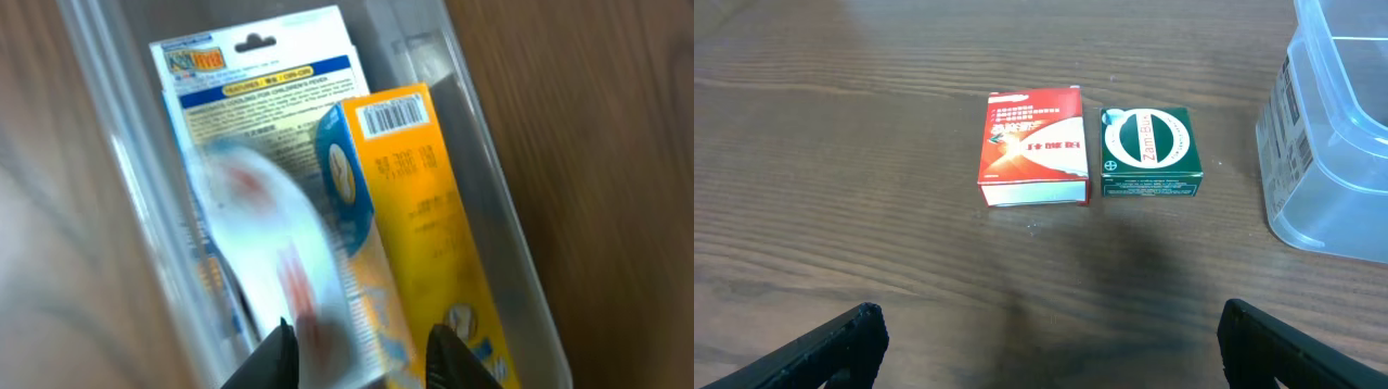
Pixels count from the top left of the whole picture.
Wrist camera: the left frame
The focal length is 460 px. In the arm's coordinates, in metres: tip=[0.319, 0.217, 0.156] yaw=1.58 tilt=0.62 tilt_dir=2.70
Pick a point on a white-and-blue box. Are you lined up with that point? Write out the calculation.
White-and-blue box: pixel (254, 83)
Going straight down, the gripper lands at: (274, 292)
Gap right in the picture ≈ -0.017 m
Gap up in the picture ≈ 0.104 m
Picture right, in the arm's axes = (cos(yaw), sin(yaw)) = (cos(1.58), sin(1.58)) = (-0.009, 1.000)
Picture up, in the arm's axes = (-sin(yaw), cos(yaw)) = (-1.000, -0.009)
Move = gap right * picture right + gap up * picture up = -0.017 * (-0.009, 1.000) + 0.104 * (-1.000, -0.009) = (-0.104, -0.018) m
Target = tip + move = (0.319, 0.217) + (-0.104, -0.018) = (0.215, 0.199) m
Length of the move = sqrt((-0.104)^2 + (-0.018)^2) = 0.106 m
Lined up (within 0.02 m)? 0.106 >= 0.02, so no
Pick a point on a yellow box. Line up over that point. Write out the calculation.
Yellow box: pixel (425, 211)
Going straight down, the gripper lands at: (274, 292)
Gap right in the picture ≈ 0.048 m
Gap up in the picture ≈ 0.039 m
Picture right, in the arm's axes = (cos(yaw), sin(yaw)) = (cos(1.58), sin(1.58)) = (-0.009, 1.000)
Picture up, in the arm's axes = (-sin(yaw), cos(yaw)) = (-1.000, -0.009)
Move = gap right * picture right + gap up * picture up = 0.048 * (-0.009, 1.000) + 0.039 * (-1.000, -0.009) = (-0.039, 0.048) m
Target = tip + move = (0.319, 0.217) + (-0.039, 0.048) = (0.280, 0.265) m
Length of the move = sqrt((-0.039)^2 + 0.048^2) = 0.062 m
Lined up to begin with (within 0.02 m)? 0.062 >= 0.02, so no
